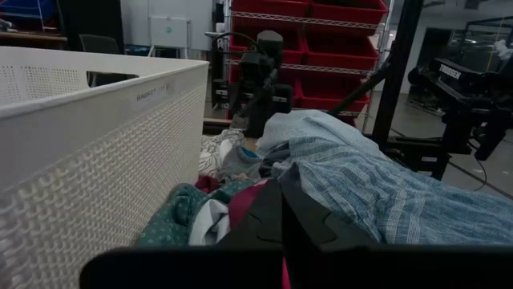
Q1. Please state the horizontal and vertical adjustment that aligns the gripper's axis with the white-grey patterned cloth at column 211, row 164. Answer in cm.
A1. 9.4 centimeters left and 12.7 centimeters down

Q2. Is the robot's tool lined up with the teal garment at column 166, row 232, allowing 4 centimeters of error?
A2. no

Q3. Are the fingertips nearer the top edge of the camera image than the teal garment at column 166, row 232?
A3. yes

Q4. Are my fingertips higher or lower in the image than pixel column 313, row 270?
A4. higher

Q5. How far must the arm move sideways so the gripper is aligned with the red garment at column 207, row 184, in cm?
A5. 8.8 centimeters left

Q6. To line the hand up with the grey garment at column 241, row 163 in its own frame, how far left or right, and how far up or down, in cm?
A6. 4.1 centimeters left and 12.5 centimeters down

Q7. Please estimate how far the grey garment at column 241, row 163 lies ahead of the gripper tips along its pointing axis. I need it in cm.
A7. about 31.4 centimeters

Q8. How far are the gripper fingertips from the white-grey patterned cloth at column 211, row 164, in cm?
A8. about 35.4 centimeters

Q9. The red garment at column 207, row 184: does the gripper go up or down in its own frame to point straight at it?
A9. down

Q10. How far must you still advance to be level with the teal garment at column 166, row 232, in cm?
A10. about 6.2 centimeters

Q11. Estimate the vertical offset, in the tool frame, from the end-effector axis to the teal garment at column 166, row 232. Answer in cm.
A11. 7.0 centimeters down

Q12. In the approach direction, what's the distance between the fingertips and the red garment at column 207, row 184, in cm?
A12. about 25.1 centimeters

